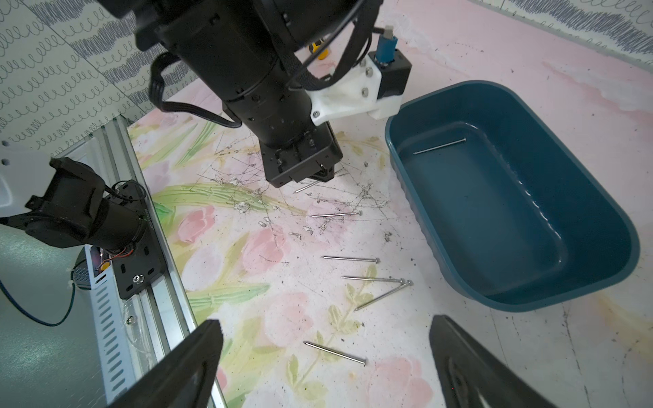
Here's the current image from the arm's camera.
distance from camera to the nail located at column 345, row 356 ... 261 mm
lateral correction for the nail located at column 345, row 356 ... right
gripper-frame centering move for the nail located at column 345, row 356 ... right by 24 mm and down by 178 mm
